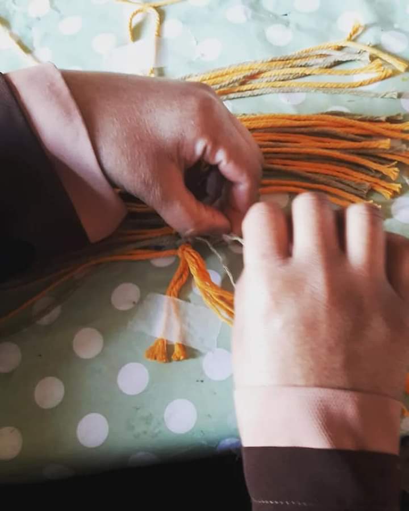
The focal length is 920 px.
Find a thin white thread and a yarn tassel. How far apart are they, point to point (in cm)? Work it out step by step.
Thin white thread: pixel (219, 258), depth ≈ 51.3 cm
Yarn tassel: pixel (206, 292), depth ≈ 49.9 cm
Gap across the image ≈ 2.0 cm
Depth gap = 51.3 - 49.9 = 1.4 cm
Distance = √(gap across the image² + depth gap²) = √(2.0² + 1.4²) = 2.4 cm
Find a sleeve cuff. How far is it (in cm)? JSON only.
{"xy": [68, 146], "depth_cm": 47.6}
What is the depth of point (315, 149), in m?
0.550
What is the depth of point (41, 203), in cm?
47.8
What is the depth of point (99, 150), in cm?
47.8
